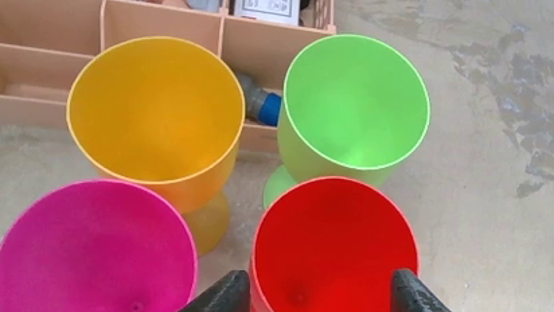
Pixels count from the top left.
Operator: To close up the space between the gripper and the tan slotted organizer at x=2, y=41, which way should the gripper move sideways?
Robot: Left
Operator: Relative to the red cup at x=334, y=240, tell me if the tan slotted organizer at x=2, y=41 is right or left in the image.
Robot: Left
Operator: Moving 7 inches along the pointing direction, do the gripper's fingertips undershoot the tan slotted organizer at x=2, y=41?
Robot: Yes
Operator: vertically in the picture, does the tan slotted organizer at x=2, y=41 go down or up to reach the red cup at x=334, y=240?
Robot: Down
